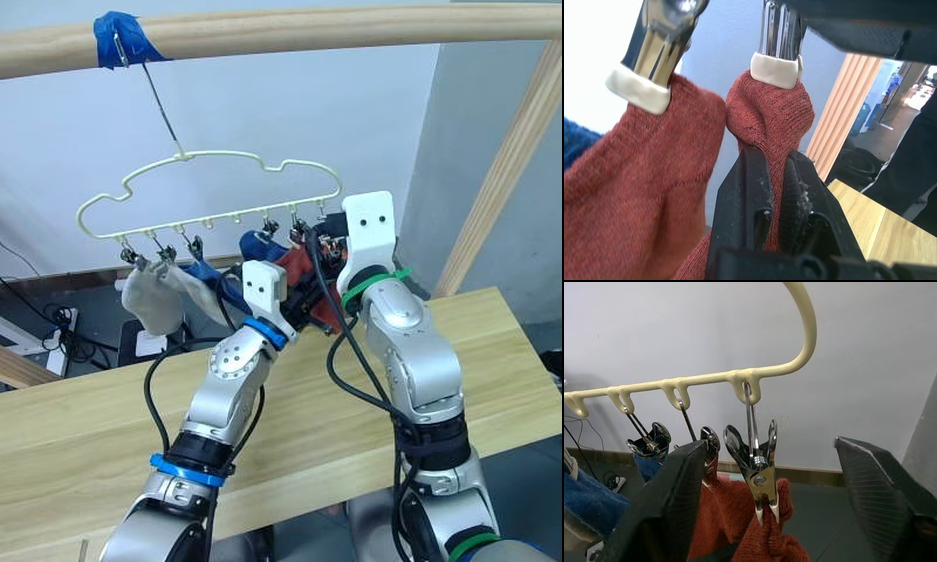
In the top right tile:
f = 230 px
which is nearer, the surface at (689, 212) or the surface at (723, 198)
The surface at (723, 198)
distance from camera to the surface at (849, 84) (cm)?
31.4 cm
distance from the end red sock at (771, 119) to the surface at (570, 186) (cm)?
7.2 cm
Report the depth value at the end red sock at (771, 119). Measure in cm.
8.6 cm
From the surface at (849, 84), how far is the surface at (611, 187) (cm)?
31.6 cm
